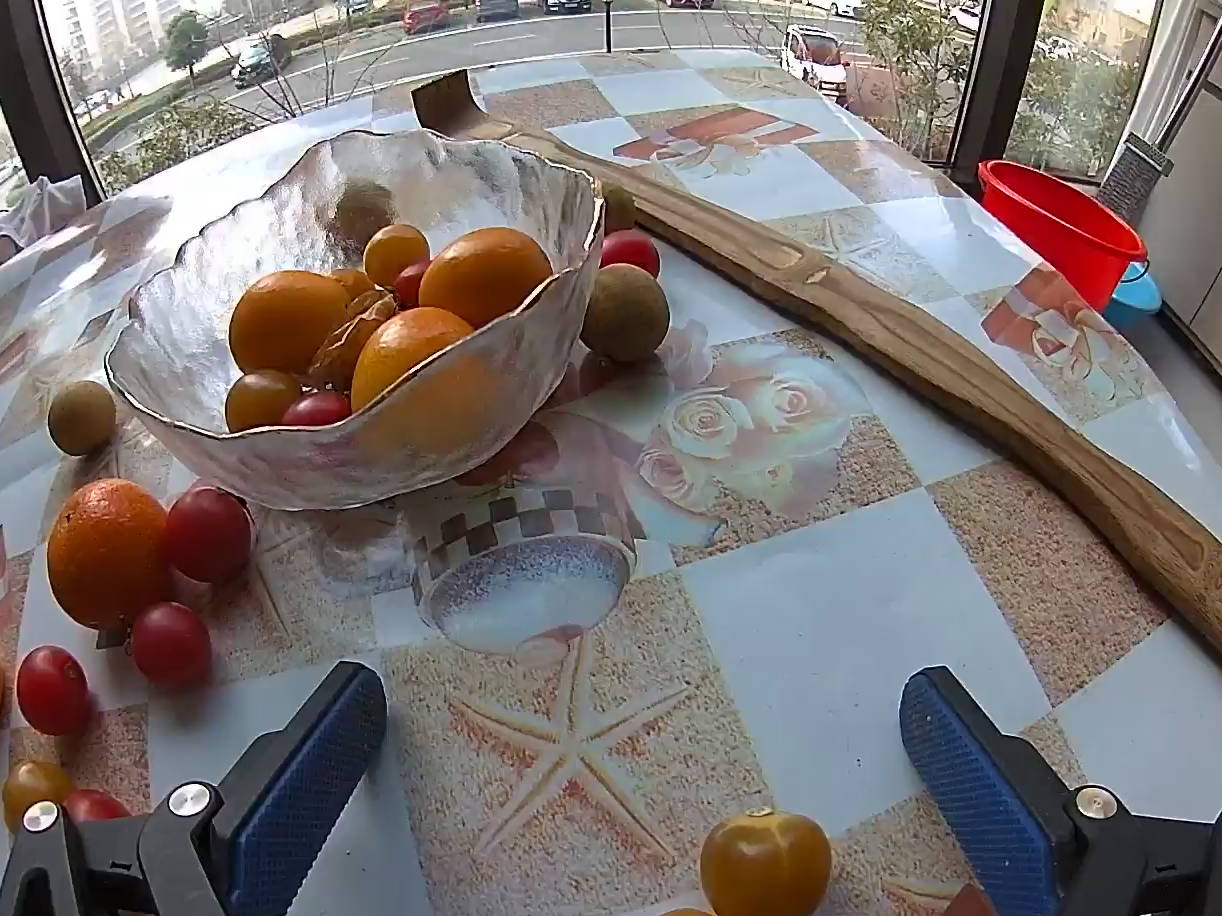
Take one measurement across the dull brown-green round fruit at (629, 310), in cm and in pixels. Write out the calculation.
Physical span ≈ 2.6 cm
Edges: (614, 361), (642, 269)
Span in pixels = √((642 - 614)² + (361 - 269)²) = 96 px
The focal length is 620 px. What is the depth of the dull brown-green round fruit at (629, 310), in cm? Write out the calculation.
Depth = focal length × physical span / span in pixels = 620 × 2.6 / 96 = 16.8 cm
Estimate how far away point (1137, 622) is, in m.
0.118
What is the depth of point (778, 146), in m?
0.257
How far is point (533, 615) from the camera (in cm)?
12.5
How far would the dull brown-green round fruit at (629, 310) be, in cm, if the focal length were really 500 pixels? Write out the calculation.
Depth = focal length × physical span / span in pixels = 500 × 2.6 / 96 = 13.5 cm
